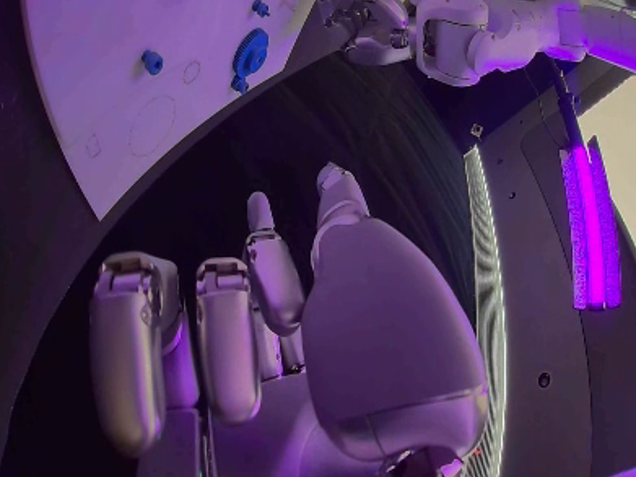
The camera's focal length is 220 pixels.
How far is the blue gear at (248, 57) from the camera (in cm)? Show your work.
Real span ≈ 7.7 cm
Edges: (234, 88), (262, 31)
Span in pixels = sqrt((262 - 234)^2 + (88 - 31)^2) = 64 px
Depth = focal length * real span / span in pixels = 220 * 7.7 / 64 = 26.5 cm
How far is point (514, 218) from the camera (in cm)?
133.0
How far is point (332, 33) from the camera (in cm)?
49.2
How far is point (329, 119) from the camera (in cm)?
90.0
